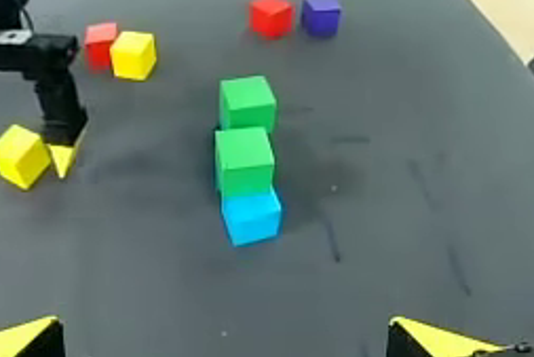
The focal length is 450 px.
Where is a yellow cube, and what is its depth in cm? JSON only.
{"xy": [20, 153], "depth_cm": 28.5}
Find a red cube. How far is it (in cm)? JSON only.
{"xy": [273, 13], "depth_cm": 41.0}
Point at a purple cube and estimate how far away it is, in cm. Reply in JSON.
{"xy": [319, 9], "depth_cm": 42.0}
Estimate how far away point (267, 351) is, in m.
0.24
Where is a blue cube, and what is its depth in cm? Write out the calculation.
Location: (254, 214)
Opposite edges: (227, 223), (282, 210)
Size in pixels = √((282 − 227)² + (223 − 210)²) = 57 px
True size ≈ 3.4 cm
Depth = focal length × true size ÷ size in pixels = 450 × 3.4 ÷ 57 = 26.8 cm
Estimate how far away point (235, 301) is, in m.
0.26
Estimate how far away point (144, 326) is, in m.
0.24
